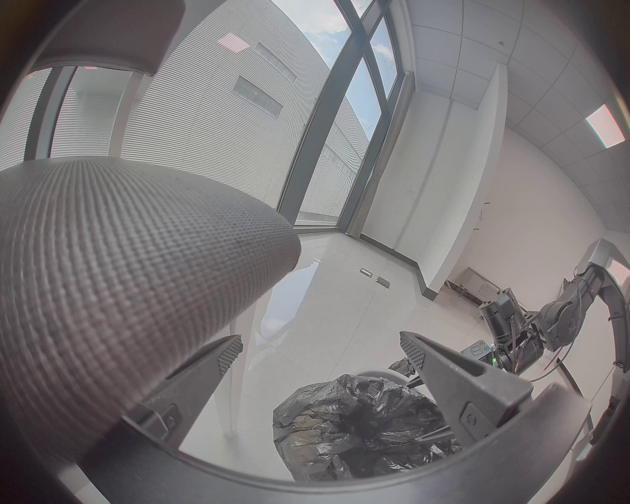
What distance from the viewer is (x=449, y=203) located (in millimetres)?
1921

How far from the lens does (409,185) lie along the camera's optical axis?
233.1 centimetres

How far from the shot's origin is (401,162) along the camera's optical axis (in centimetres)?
231.6

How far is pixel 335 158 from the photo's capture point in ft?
5.55

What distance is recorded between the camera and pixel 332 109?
1051 millimetres

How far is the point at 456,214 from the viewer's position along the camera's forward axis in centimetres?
147.5

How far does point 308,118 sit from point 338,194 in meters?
1.16

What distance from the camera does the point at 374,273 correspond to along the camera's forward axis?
58.81 inches

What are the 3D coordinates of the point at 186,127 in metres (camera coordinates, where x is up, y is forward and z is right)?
(0.564, 0.536, -0.575)

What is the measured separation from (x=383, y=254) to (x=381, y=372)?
229.4cm

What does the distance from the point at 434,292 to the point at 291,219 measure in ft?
4.87

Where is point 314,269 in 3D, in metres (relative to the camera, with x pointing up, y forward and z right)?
(-0.113, 1.113, 0.000)

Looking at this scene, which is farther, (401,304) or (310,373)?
(401,304)

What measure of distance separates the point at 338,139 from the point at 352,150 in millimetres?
461

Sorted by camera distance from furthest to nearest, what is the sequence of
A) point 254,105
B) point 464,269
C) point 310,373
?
1. point 464,269
2. point 254,105
3. point 310,373

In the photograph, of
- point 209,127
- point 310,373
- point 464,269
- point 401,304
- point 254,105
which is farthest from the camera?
point 464,269

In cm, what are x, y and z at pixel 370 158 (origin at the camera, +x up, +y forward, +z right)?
(140.8, 227.8, 84.0)

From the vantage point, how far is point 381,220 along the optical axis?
2635 mm

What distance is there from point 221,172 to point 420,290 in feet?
6.40

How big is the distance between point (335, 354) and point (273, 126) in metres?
1.28

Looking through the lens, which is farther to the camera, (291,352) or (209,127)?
(209,127)

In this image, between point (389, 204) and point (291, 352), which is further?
point (389, 204)

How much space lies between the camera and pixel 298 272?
99.1 centimetres
